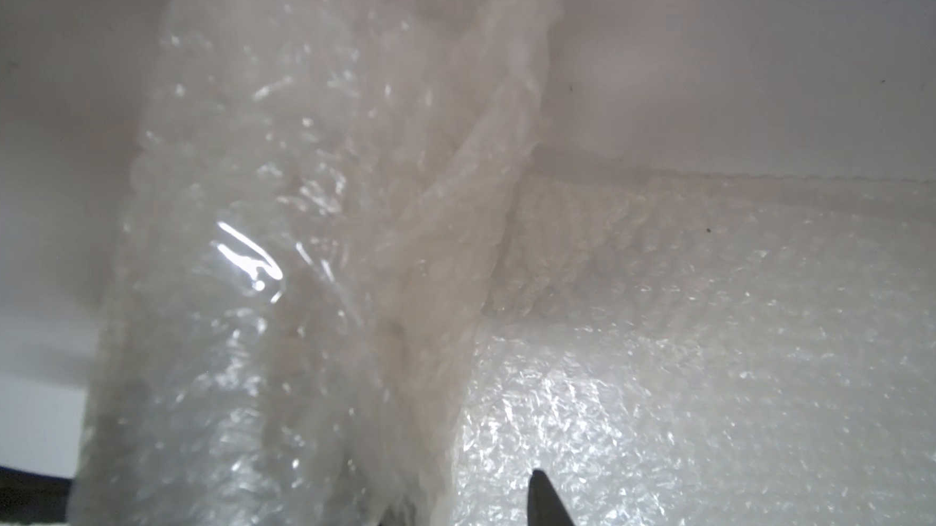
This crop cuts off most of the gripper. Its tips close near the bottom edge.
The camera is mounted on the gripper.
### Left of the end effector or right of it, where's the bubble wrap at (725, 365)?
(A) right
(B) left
A

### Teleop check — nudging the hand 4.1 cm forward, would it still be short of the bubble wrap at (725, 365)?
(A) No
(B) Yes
B

